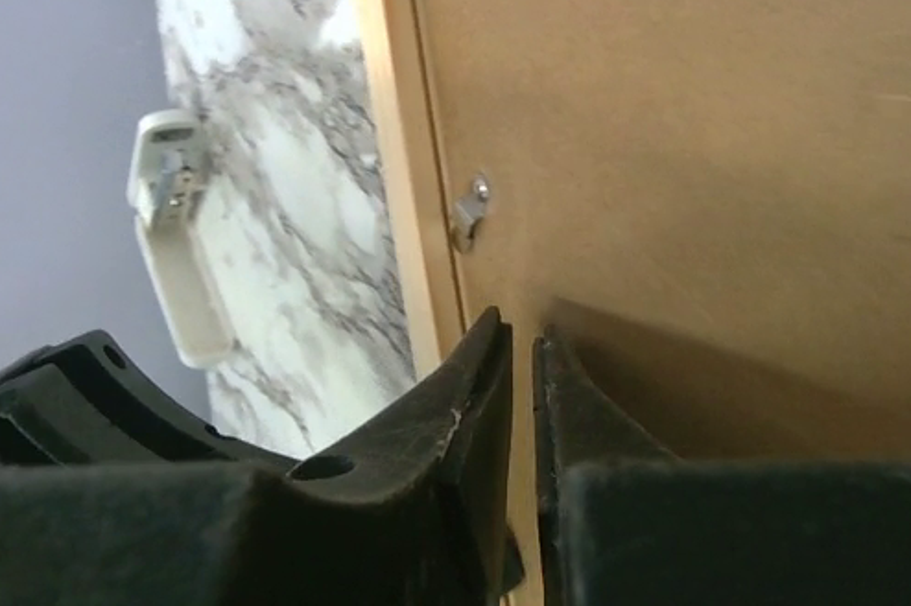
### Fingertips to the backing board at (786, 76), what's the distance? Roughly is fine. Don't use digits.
Three inches.

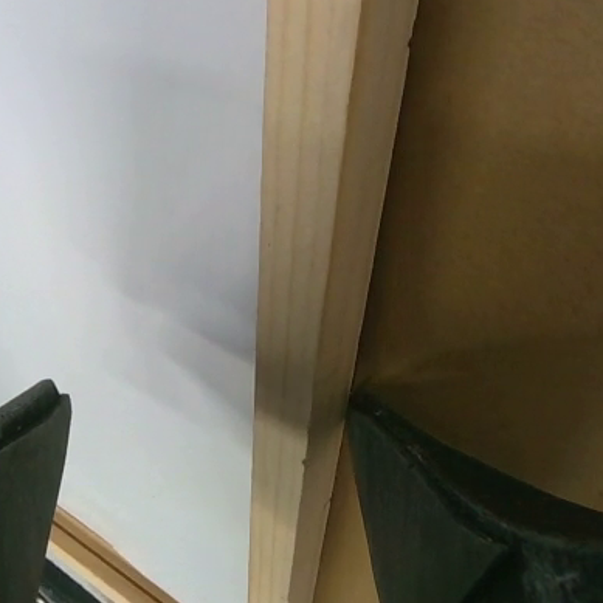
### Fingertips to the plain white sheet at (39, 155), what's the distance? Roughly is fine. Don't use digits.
Three inches.

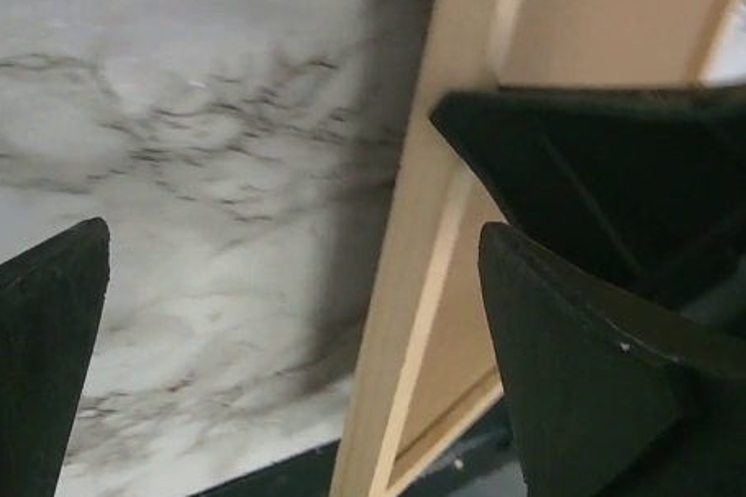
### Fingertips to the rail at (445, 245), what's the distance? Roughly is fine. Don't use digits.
Four inches.

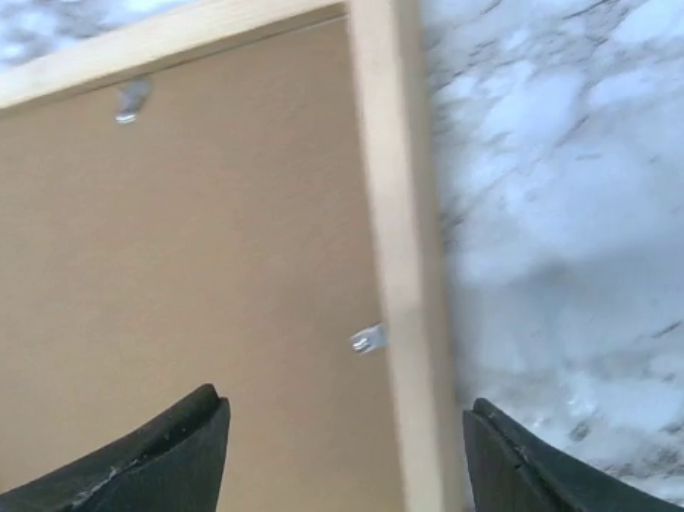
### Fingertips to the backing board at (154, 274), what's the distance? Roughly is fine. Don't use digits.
Six inches.

